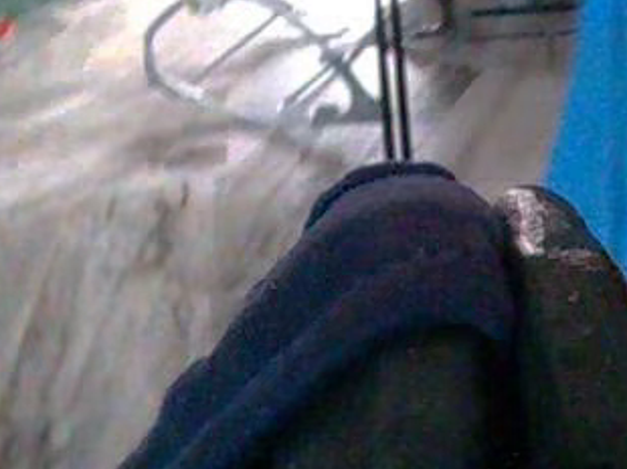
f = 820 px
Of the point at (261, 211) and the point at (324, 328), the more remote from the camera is the point at (261, 211).
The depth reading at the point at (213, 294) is four feet.
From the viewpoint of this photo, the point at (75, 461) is four feet away.
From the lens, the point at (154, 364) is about four feet away.
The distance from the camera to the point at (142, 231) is five feet.
